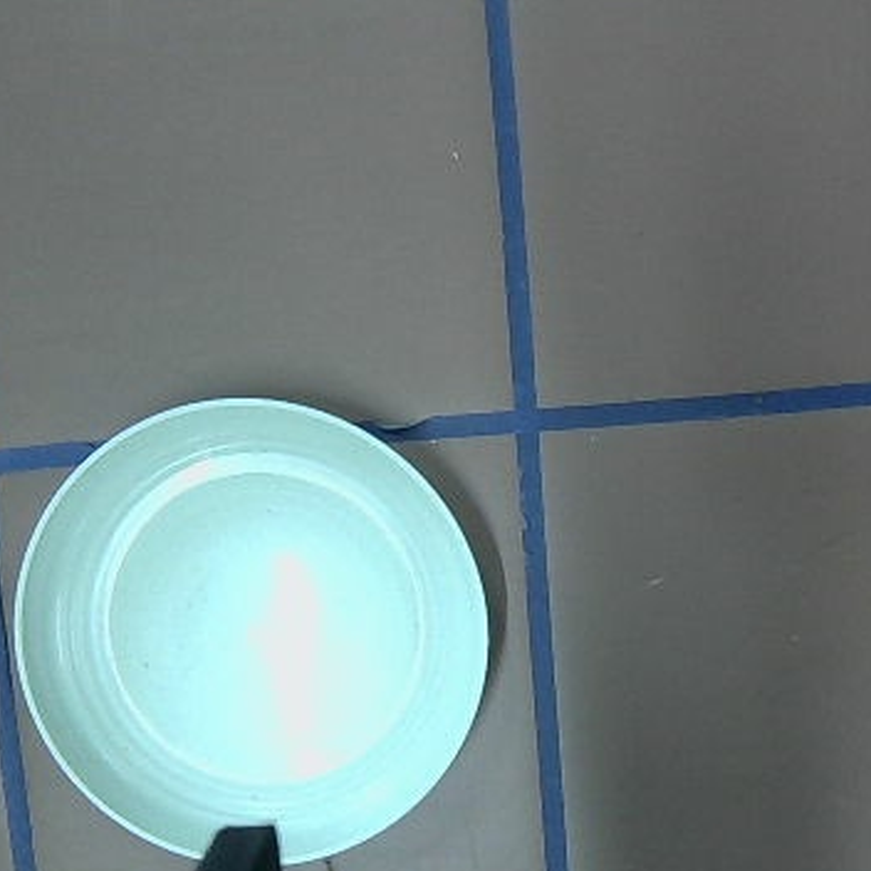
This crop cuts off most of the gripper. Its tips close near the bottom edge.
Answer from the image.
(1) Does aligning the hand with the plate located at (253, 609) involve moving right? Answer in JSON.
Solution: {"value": false}
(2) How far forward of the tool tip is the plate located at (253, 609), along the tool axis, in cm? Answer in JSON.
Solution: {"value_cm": 33.4}
